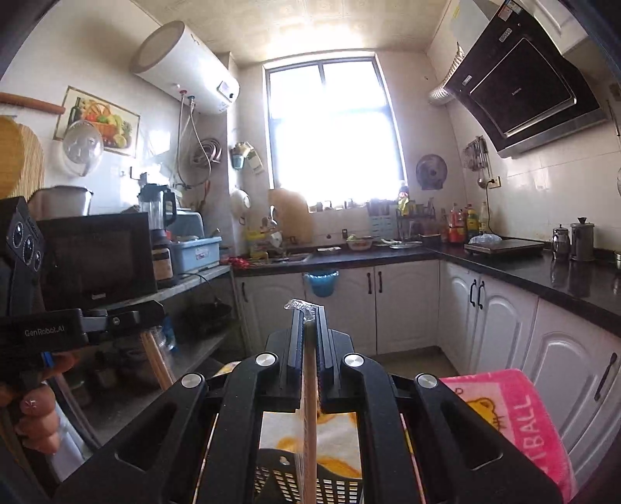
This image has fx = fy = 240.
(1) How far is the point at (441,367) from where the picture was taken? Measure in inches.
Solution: Roughly 44.7 inches.
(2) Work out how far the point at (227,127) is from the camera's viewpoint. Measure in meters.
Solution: The point at (227,127) sits about 1.597 meters away.
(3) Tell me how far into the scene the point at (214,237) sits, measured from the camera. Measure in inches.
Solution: Roughly 51.4 inches.
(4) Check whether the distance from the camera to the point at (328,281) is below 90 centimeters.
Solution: no
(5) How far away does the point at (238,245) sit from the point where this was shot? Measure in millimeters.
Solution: About 1763 millimeters from the camera.
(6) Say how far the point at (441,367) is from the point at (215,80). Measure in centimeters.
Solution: roughly 233.1 centimeters
